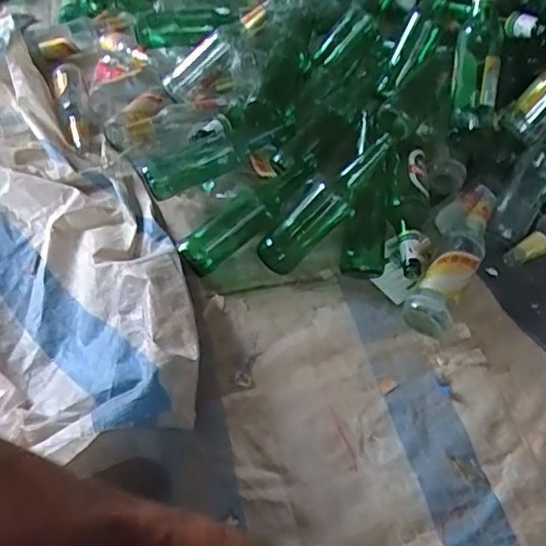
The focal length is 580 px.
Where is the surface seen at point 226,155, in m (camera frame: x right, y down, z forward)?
(-0.084, -0.209, 1.035)

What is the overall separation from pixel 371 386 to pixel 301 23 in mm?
749

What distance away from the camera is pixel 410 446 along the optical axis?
75.8 centimetres

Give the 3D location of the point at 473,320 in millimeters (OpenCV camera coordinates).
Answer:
(311, 74, 905)

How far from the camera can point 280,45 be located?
113.5 cm

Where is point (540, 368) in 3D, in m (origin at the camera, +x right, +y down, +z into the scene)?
(0.394, 0.140, 0.855)

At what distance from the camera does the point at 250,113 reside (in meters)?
1.035

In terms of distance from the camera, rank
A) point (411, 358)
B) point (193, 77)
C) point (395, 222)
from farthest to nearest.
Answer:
point (193, 77), point (395, 222), point (411, 358)

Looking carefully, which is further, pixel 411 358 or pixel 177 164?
pixel 177 164

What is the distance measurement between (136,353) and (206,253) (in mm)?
234

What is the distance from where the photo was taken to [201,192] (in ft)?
3.460

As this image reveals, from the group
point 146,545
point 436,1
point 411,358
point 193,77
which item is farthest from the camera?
point 193,77

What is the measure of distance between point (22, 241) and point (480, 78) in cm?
83.8

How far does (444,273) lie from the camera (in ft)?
2.868

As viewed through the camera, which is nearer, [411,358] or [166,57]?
[411,358]

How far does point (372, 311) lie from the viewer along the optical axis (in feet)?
3.002

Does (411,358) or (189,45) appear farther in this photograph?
(189,45)

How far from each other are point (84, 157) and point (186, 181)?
298 mm

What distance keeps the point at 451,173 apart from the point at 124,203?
0.595m

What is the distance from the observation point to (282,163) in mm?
1003

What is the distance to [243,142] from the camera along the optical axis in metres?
1.025

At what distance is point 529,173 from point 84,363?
78.9 cm

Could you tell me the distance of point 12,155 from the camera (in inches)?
48.18
